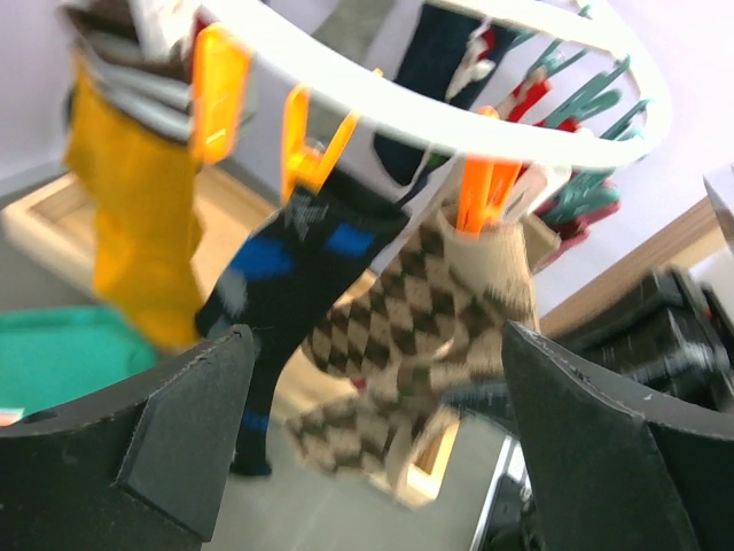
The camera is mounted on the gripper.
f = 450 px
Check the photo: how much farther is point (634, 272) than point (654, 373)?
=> roughly 19.2cm
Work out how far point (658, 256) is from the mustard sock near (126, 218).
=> roughly 41.0cm
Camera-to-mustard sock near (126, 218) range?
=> roughly 32.7cm
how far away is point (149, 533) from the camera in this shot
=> roughly 8.4cm
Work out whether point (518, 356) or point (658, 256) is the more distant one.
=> point (658, 256)
